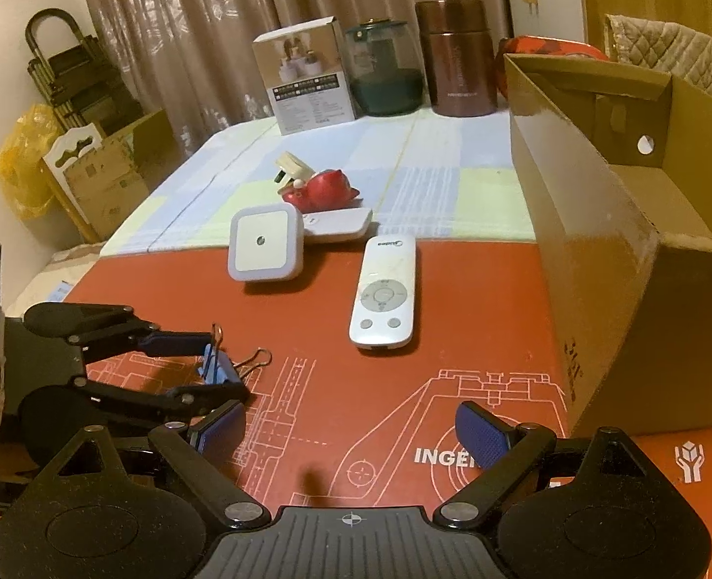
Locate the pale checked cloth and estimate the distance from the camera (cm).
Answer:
[426, 173], 39.4 cm

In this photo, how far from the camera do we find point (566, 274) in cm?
17.7

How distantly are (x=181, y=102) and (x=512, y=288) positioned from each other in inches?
73.22

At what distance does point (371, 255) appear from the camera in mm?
287

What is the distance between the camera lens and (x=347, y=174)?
0.43m

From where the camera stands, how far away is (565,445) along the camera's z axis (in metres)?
0.08

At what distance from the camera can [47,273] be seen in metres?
1.18

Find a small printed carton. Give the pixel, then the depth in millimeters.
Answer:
(303, 75), 522 millimeters

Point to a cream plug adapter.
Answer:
(291, 169)

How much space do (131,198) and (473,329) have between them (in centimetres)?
125.1

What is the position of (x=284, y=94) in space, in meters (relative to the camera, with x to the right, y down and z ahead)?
(-0.117, -0.327, 0.546)

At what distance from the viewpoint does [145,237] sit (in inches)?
17.65

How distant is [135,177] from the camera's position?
1.02 meters

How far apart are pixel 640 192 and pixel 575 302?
0.26m

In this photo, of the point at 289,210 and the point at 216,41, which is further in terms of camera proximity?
the point at 216,41

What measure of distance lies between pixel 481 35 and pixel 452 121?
0.15m

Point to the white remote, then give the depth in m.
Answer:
(384, 292), 0.253 m

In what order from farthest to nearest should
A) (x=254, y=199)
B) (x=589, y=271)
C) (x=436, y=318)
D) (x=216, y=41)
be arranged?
(x=216, y=41)
(x=254, y=199)
(x=436, y=318)
(x=589, y=271)

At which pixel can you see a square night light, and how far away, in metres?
[266, 245], 0.293 metres

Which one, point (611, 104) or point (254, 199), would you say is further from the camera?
point (254, 199)

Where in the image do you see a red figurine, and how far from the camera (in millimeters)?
[323,191], 342 millimeters

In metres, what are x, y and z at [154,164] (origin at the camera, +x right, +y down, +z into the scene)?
(-0.686, -0.441, 1.079)

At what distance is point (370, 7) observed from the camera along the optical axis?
1.12 m
